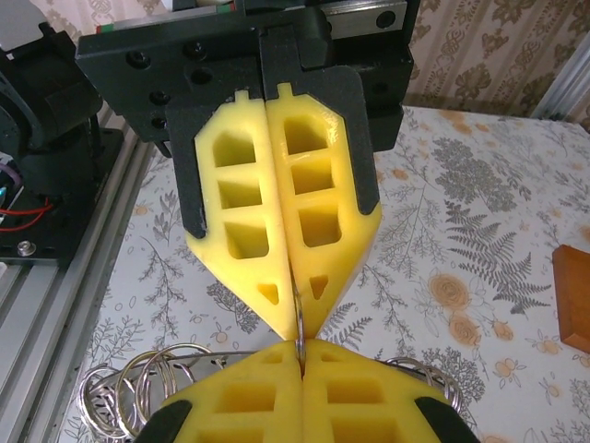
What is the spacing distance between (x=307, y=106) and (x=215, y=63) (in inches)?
1.25

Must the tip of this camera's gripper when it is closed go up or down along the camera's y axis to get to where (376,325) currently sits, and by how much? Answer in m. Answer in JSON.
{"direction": "down", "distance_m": 0.057}

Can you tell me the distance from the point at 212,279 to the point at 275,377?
0.27m

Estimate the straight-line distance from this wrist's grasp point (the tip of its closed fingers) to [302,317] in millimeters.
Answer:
12

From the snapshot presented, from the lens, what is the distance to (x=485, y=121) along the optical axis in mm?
604

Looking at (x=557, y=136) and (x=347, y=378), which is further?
(x=557, y=136)

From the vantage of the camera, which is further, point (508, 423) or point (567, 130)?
point (567, 130)

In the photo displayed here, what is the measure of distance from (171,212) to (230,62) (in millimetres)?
299

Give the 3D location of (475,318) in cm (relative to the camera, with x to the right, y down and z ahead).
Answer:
(16.9, 9.3, 33.9)

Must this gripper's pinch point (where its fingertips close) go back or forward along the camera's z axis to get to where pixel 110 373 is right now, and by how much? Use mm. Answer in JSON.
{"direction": "forward", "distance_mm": 170}

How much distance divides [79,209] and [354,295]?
280mm

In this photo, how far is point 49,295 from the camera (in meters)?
0.30

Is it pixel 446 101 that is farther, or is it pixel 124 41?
pixel 446 101

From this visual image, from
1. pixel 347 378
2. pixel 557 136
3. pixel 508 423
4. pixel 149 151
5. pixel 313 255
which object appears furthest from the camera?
pixel 557 136

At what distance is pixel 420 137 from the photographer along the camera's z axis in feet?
1.78

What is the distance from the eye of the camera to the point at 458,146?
539 mm

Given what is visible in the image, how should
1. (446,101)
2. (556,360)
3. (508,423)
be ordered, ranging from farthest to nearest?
(446,101), (556,360), (508,423)

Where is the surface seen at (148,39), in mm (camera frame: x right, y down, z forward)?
(-41, -50, 98)

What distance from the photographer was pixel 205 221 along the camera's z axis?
0.09 meters

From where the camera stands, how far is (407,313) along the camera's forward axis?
1.096 ft

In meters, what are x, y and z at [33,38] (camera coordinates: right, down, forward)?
(-0.199, -0.138, 0.268)

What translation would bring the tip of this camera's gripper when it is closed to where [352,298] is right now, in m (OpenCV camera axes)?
(0.050, 0.037, 0.244)

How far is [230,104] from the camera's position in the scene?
3.77 inches

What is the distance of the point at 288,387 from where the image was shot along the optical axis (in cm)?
6.8

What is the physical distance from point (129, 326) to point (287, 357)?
0.26 metres

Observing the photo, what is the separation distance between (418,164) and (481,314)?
0.23 m

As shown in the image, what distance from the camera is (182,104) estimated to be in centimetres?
9.7
